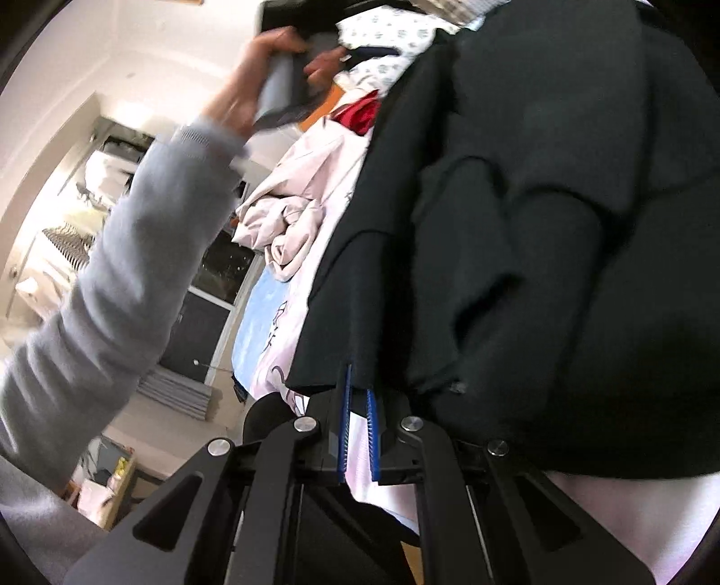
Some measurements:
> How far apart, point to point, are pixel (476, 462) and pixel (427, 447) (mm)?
18 millimeters.
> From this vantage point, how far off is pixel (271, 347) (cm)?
46.7 centimeters.
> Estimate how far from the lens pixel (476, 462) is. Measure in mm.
66 millimeters.
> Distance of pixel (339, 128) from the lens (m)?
0.652 meters.
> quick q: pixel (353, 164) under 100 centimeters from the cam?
Yes.
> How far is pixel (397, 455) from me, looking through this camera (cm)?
6.8 centimeters.
